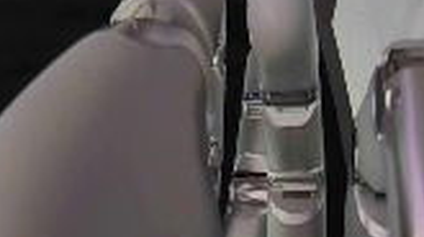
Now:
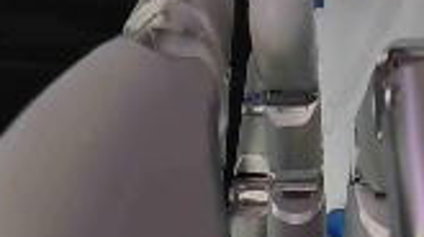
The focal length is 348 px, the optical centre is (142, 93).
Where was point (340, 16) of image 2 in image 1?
out of view
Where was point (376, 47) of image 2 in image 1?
out of view
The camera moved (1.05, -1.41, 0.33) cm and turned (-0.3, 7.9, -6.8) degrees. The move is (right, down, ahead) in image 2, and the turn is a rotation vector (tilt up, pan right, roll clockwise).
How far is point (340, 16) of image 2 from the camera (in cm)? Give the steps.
Same point in image 1: out of view, so can't triangulate
Depth by eye: about 24.5 cm
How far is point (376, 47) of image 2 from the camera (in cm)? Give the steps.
Same point in image 1: out of view, so can't triangulate
Depth by eye: about 20.6 cm
